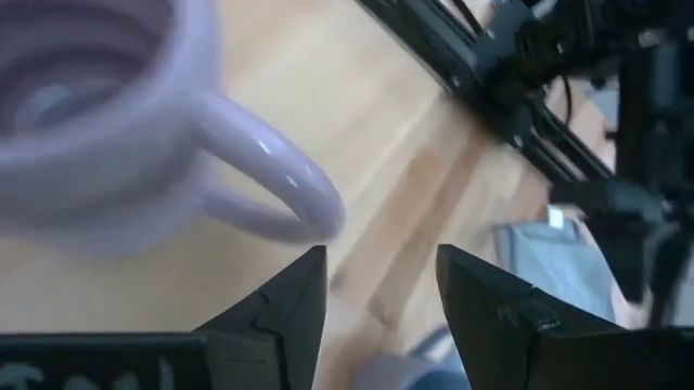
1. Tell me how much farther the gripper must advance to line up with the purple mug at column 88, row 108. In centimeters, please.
The purple mug at column 88, row 108: 6.8 centimeters.
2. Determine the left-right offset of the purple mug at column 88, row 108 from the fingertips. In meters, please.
I'd say 0.130 meters to the left.
